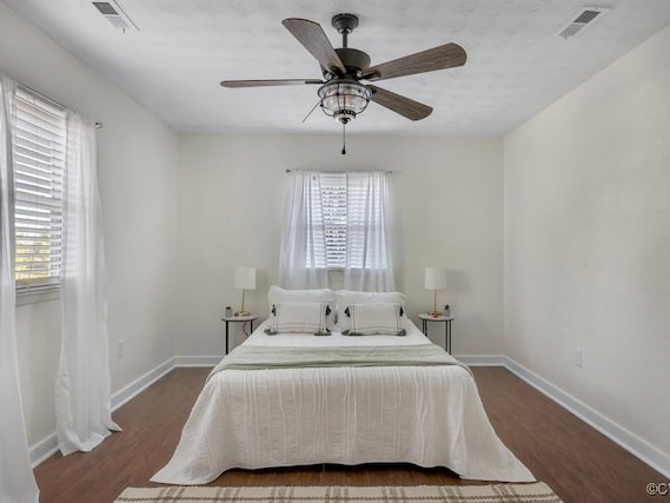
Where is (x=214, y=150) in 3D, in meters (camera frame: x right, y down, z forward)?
(-1.34, -1.13, 4.37)

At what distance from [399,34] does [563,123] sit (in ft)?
5.96

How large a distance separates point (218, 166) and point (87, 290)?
2.14 meters

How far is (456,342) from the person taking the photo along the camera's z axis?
438 cm

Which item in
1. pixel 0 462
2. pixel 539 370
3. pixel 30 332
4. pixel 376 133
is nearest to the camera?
pixel 0 462

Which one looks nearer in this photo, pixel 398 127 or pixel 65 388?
pixel 65 388

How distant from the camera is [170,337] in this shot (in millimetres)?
4282

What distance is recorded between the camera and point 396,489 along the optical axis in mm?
2083

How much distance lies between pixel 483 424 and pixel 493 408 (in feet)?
3.50

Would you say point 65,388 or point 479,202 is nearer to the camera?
point 65,388

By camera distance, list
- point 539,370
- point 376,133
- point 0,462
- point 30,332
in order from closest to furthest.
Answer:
point 0,462, point 30,332, point 539,370, point 376,133

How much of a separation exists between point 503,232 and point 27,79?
4345 mm

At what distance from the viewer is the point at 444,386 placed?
7.48ft

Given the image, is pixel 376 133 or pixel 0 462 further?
pixel 376 133

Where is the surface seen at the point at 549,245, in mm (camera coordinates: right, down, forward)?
(1952, -54, 3486)

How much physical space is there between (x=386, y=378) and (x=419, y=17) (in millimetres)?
2087

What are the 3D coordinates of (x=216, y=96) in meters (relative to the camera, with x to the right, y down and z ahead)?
(-1.00, -1.32, 3.31)

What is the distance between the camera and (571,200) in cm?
315

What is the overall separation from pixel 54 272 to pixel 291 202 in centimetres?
231

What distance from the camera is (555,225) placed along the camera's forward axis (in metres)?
3.39

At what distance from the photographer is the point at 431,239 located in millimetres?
4389

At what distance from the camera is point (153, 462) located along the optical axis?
7.87 feet

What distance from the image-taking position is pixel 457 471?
7.09 feet
